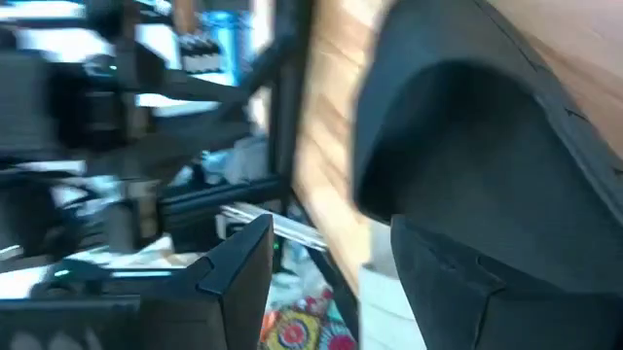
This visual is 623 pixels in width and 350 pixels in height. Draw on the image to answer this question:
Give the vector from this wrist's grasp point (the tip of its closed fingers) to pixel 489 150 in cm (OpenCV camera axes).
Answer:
(7.8, -3.1, 4.7)

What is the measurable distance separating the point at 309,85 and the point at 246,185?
6.73 inches

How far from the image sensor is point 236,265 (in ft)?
0.22

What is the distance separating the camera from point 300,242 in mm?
436

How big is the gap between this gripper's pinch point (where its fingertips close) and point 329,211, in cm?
27.1

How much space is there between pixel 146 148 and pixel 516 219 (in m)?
0.21

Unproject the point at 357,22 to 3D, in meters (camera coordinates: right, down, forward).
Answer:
(0.037, -0.119, 0.247)

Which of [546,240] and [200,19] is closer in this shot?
[546,240]

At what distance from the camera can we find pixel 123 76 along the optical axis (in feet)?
0.60

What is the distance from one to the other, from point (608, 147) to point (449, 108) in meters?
0.07

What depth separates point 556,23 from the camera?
132 mm

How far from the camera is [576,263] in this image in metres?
0.13

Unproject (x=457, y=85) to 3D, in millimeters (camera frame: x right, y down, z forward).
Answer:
(73, -45, 156)

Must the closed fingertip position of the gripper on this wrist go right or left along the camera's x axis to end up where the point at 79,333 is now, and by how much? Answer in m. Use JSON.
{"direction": "left", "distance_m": 0.036}

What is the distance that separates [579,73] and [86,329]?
176 millimetres

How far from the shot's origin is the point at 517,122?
0.14 meters

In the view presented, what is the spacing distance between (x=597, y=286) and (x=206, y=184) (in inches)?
15.62

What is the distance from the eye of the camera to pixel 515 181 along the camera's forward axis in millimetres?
149

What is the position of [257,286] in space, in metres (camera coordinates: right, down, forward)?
(-0.014, 0.029, 0.081)

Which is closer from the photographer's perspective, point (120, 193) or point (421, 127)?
point (421, 127)

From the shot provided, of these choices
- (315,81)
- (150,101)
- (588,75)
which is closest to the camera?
(588,75)

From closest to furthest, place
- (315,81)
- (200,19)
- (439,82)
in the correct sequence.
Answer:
(439,82) < (315,81) < (200,19)

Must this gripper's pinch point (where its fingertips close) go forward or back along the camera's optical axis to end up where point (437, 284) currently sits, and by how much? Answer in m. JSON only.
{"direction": "back", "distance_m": 0.032}

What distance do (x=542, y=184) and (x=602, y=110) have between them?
0.04 meters

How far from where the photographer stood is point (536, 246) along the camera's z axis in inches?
5.63

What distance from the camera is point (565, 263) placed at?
0.440ft

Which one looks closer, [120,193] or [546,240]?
[546,240]
